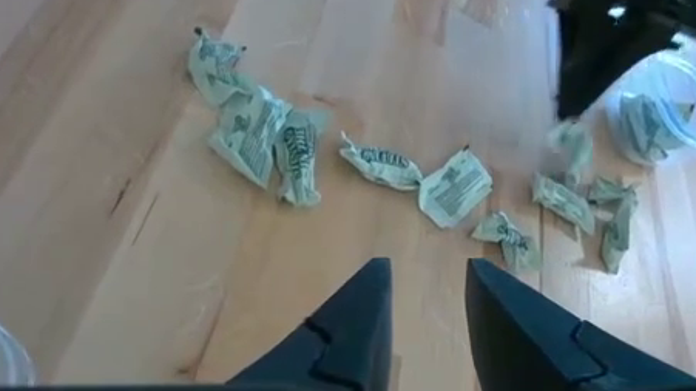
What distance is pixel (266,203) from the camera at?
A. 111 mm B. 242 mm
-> B. 242 mm
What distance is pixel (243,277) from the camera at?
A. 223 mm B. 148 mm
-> A. 223 mm
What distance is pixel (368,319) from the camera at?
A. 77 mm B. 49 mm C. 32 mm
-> A. 77 mm
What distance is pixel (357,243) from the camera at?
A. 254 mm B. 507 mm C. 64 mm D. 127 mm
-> A. 254 mm
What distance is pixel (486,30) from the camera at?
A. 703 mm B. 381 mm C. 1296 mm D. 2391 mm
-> B. 381 mm
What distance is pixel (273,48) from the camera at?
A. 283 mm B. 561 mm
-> A. 283 mm
